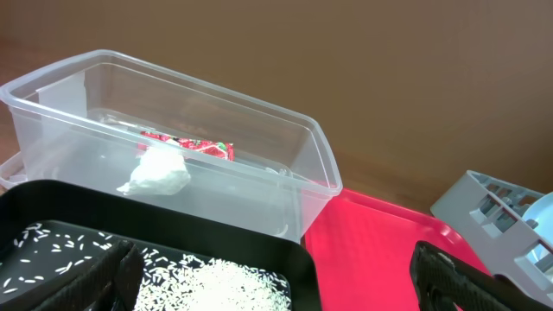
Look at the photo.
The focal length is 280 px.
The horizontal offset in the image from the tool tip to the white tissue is 10.8 cm left.
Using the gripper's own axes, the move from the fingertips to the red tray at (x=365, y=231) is 13.0 cm right, 20.9 cm down and 25.0 cm forward.
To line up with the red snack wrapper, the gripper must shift left.
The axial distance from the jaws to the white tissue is 15.3 cm.
